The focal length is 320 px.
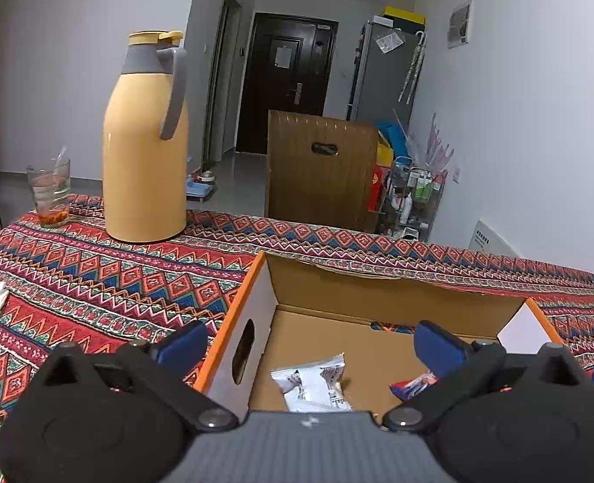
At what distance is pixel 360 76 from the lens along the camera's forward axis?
258.9 centimetres

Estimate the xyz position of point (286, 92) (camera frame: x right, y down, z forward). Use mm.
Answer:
(-169, -2130, 4313)

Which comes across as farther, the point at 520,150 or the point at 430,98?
the point at 430,98

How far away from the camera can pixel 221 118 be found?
3660 millimetres

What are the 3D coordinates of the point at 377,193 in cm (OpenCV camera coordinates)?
(47.1, -27.9, 184.2)

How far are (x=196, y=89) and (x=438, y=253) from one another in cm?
288.3

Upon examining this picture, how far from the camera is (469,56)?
61.15 inches

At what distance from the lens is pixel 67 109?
2288 millimetres

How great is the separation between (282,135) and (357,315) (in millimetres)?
790

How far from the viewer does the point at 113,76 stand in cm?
219.3

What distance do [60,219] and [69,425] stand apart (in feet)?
1.819

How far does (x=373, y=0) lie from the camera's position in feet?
11.378

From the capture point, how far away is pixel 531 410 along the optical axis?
0.049 meters

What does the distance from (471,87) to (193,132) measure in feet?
8.016

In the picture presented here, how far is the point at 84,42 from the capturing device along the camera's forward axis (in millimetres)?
2017

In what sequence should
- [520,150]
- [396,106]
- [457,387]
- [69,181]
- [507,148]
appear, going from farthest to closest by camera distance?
1. [396,106]
2. [507,148]
3. [520,150]
4. [69,181]
5. [457,387]

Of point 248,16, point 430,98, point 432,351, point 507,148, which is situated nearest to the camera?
point 432,351

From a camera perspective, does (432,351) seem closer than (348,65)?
Yes

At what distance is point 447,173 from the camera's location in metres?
1.839

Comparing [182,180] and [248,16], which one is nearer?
[182,180]

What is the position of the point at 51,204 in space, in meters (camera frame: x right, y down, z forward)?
(-0.415, -0.062, 0.428)

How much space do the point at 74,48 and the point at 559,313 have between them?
3.518m

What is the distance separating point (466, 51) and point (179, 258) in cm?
209.6
